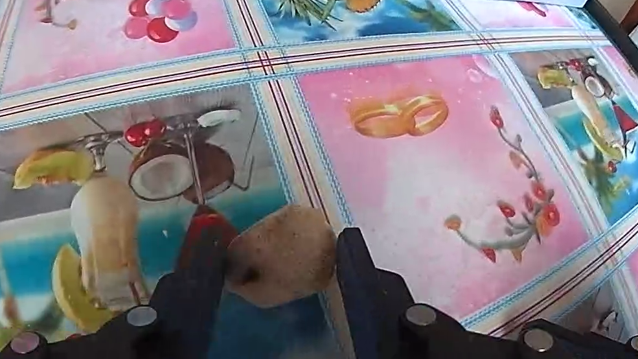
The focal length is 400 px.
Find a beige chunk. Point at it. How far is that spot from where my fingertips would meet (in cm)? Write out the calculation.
Where the fingertips would meet: pixel (280, 238), depth: about 13.1 cm
Beige chunk: pixel (282, 264), depth: about 11.5 cm
Forward = object depth - fingertip depth = 11.5 - 13.1 = -1.6 cm
Right of the fingertips: about 0.1 cm
Down from the fingertips: about 0.4 cm
Straight-line distance = sqrt(forward^2 + right^2 + down^2) = sqrt((-1.6)^2 + 0.1^2 + 0.4^2) = 1.7 cm
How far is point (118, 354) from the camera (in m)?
0.066
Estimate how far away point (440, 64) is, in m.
0.207
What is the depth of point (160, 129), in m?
0.162
